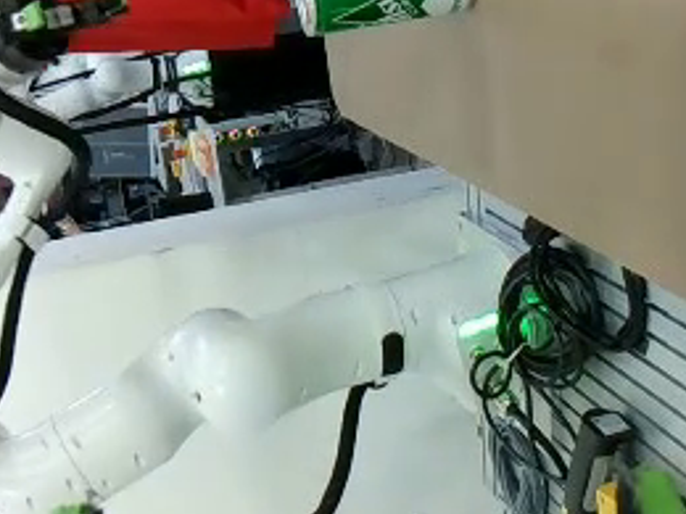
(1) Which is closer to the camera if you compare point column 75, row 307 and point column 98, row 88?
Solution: point column 75, row 307
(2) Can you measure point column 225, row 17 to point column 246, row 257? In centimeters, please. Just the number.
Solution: 54
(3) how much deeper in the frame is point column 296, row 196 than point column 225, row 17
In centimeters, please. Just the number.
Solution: 44
